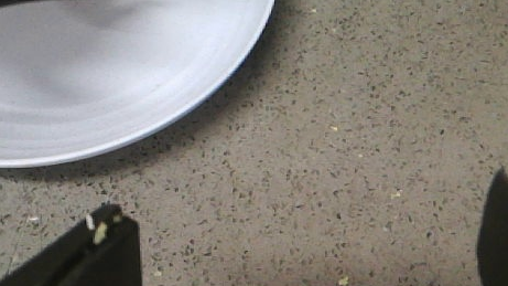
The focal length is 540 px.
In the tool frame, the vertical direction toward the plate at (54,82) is down.
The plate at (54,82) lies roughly 20.4 cm from the fingertips.
